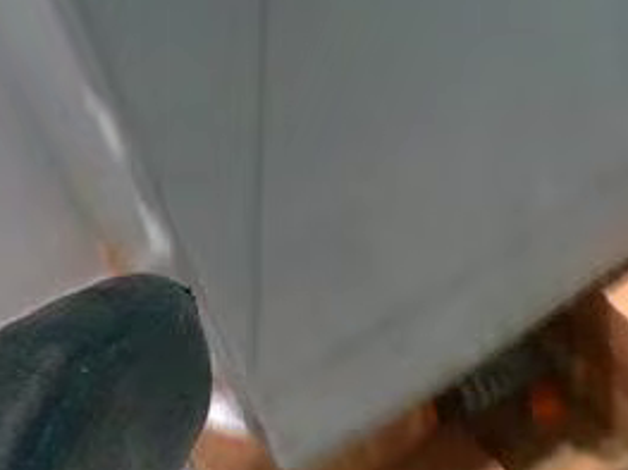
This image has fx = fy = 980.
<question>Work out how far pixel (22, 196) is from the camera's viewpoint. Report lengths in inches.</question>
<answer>41.4</answer>
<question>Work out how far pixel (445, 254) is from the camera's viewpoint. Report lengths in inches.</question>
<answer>27.3</answer>
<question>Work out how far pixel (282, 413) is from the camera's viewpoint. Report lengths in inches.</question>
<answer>26.9</answer>
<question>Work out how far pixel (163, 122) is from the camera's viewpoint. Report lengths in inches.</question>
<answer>20.7</answer>
